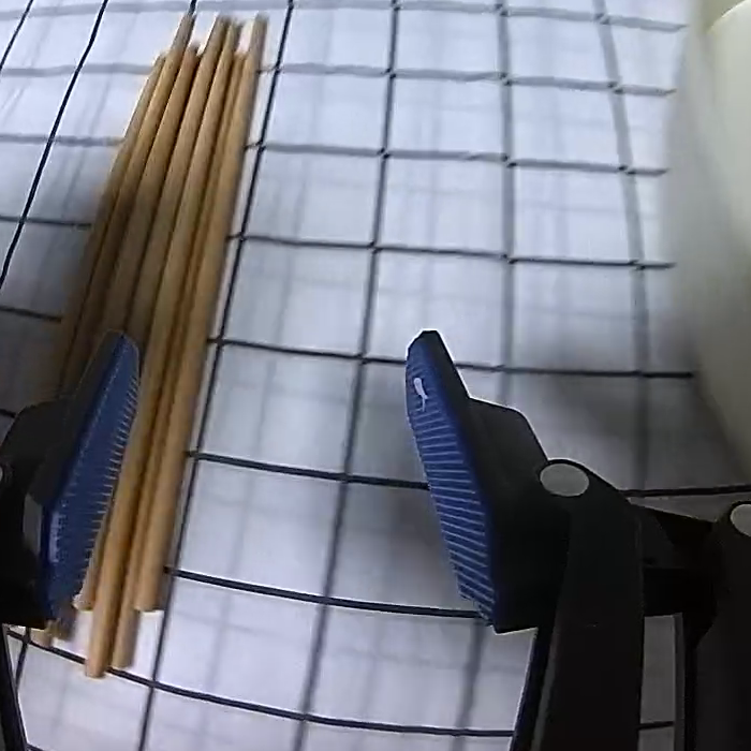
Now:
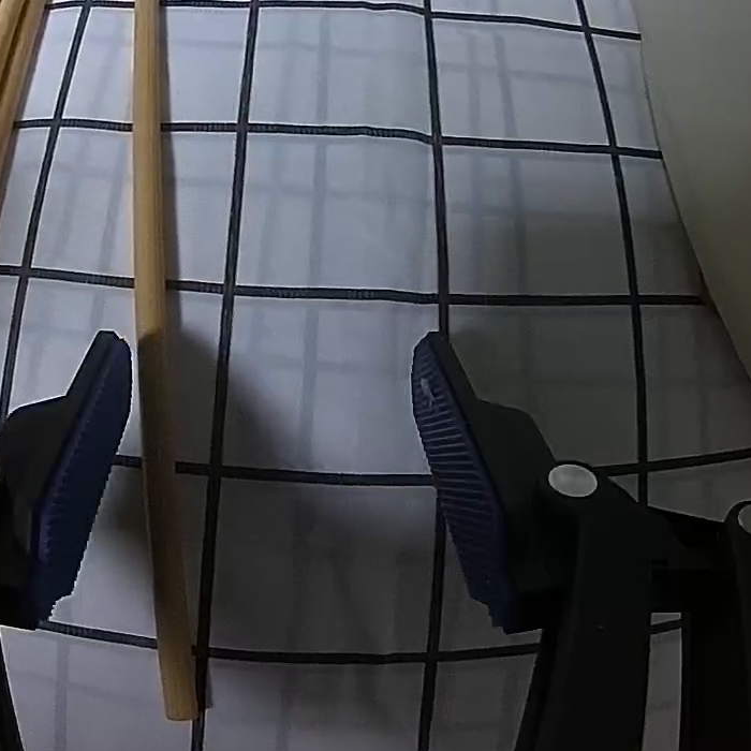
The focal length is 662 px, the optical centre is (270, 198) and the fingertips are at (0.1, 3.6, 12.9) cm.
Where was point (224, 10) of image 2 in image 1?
[359, 156]
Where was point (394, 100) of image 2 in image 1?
[481, 229]
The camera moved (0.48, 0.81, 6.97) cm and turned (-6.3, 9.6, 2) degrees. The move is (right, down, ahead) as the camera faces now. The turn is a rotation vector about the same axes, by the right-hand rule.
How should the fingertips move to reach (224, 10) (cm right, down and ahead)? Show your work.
Match in image 1: (359, 156)
Lens distortion: too large to triangulate
Estimated depth ≈ 17.1 cm
Right of the camera = (x - centre x) · depth / focal length = (224 - 270) · 17.1 / 662 = -1.2 cm
Down from the camera = (y - centre y) · depth / focal length = (10 - 198) · 17.1 / 662 = -4.9 cm
Offset = (right, down, depth) - fingertips = (-1.2, -4.9, 17.1) - (0.1, 3.6, 12.9) = (-1.3, -8.5, 4.2) cm
Between the fingers? no
